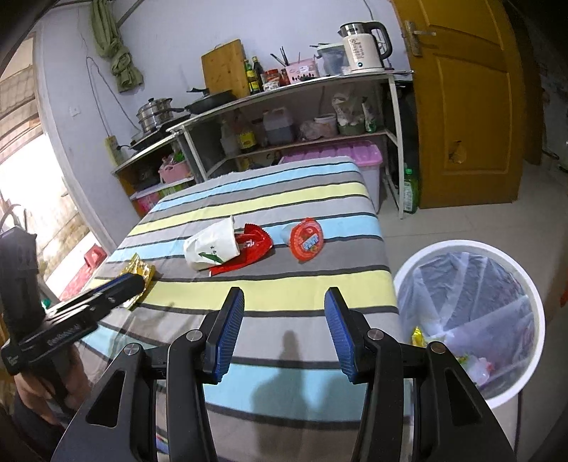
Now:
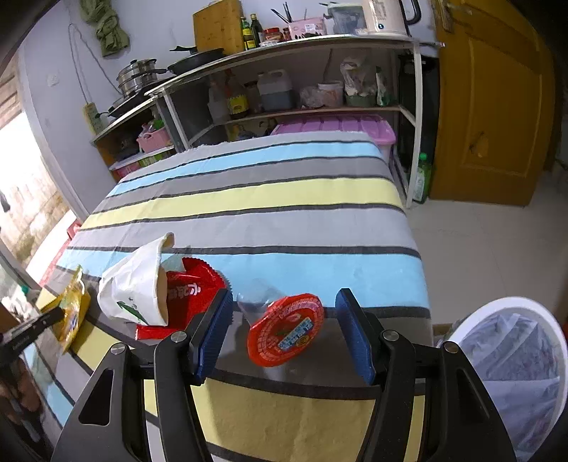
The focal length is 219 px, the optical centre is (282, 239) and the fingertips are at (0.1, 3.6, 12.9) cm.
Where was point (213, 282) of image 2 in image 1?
[262, 237]
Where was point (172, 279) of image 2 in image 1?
[237, 237]
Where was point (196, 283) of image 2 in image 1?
[251, 239]
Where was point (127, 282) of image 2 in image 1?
[211, 237]
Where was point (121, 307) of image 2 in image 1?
[201, 256]
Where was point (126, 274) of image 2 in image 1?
[209, 233]
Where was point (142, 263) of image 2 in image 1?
[220, 226]
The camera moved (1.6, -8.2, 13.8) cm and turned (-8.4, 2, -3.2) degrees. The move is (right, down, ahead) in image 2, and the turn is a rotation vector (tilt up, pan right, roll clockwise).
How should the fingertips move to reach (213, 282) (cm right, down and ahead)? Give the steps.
Same point in image 1: (262, 237)
Lens distortion: small
Without the rotation = (262, 237) rotated by (8.4, -2, 3.2) degrees = (255, 203)
Shift in y = 203 − 282 = -79 px
Pixels from centre = 203 − 239 = -36 px
Depth = (focal length × move down − pixels from centre × move ahead) ÷ shift = (219 × (-8.2) − (-36) × 13.8) ÷ (-79) = (-1795.8 − (-496.8)) ÷ (-79) = -1299 ÷ (-79) = 16.4 cm
Right of the camera ≈ -5.5 cm
Down from the camera ≈ 3.4 cm
Offset = (right, down, depth) − fingertips = (-5.5, 3.4, 16.4) − (0.1, 3.6, 12.9) = (-5.6, -0.2, 3.5) cm
If I closed now, would that point be between the fingertips? no
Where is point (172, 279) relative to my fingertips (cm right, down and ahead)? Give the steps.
Same point in image 1: (237, 237)
Lens distortion: too large to triangulate
Depth by eye ≈ 15.7 cm
Right of the camera ≈ -8.8 cm
Down from the camera ≈ 3.2 cm
Offset = (right, down, depth) − fingertips = (-8.8, 3.2, 15.7) − (0.1, 3.6, 12.9) = (-8.9, -0.4, 2.8) cm
If I closed now, would that point be between the fingertips? no
